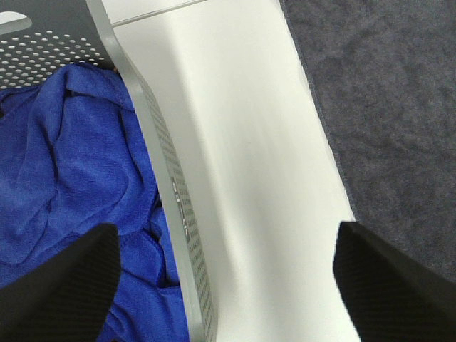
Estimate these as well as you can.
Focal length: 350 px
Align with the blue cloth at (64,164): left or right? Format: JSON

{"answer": "left"}

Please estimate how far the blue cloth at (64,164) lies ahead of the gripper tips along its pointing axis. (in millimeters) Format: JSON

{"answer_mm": 217}

